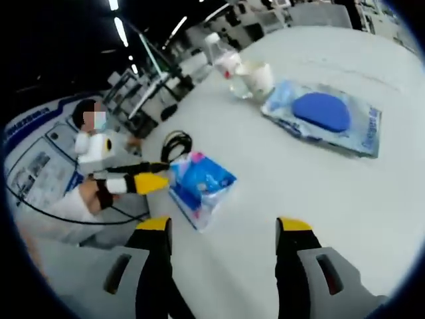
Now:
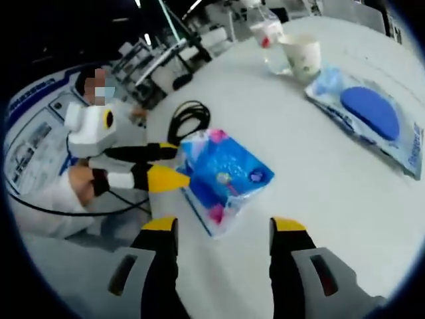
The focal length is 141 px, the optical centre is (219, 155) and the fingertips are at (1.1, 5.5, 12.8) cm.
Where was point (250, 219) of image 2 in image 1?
[224, 213]
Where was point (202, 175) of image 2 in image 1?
[187, 187]
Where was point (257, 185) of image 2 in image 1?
[224, 187]
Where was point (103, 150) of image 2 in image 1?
[106, 168]
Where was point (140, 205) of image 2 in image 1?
[140, 217]
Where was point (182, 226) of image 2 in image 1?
[175, 226]
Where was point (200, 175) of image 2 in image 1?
[185, 187]
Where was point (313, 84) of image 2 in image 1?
[266, 102]
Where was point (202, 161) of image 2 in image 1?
[186, 177]
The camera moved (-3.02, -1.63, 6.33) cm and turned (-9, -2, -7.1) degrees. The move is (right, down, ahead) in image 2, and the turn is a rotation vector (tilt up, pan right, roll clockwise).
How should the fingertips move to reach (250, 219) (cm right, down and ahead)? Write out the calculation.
Same point in image 1: (224, 213)
Lens distortion: small
Without the rotation = (224, 213) rotated by (9, 2, 7.1) degrees = (223, 189)
Shift in y = 189 - 219 = -30 px
Pixels from centre = 189 - 155 = 34 px
Depth = (focal length * move down - pixels from centre * move ahead) / shift = (141 * (-1.63) - 34 * 6.33) / (-30) = (-229.83 - 215.22) / (-30) = -445.05 / (-30) = 14.8 cm
Right of the camera: about 3.5 cm
Down from the camera: about 7.4 cm
Offset = (right, down, depth) - fingertips = (3.5, 7.4, 14.8) - (1.1, 5.5, 12.8) = (2.4, 1.9, 2.0) cm
Between the fingers? no
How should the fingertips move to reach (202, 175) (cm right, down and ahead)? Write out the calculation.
Same point in image 1: (187, 187)
Lens distortion: small
Without the rotation = (187, 187) rotated by (9, 2, 7.1) degrees = (190, 160)
Shift in y = 160 - 175 = -15 px
Pixels from centre = 160 - 155 = 5 px
Depth = (focal length * move down - pixels from centre * move ahead) / shift = (141 * (-1.63) - 5 * 6.33) / (-15) = (-229.83 - 31.65) / (-15) = -261.48 / (-15) = 17.4 cm
Right of the camera = (x - centre x) * depth / focal length = (202 - 219) * 17.4 / 141 = -2.1 cm
Down from the camera = (y - centre y) * depth / focal length = (175 - 155) * 17.4 / 141 = 2.5 cm
Offset = (right, down, depth) - fingertips = (-2.1, 2.5, 17.4) - (1.1, 5.5, 12.8) = (-3.2, -3.0, 4.6) cm
Between the fingers? no
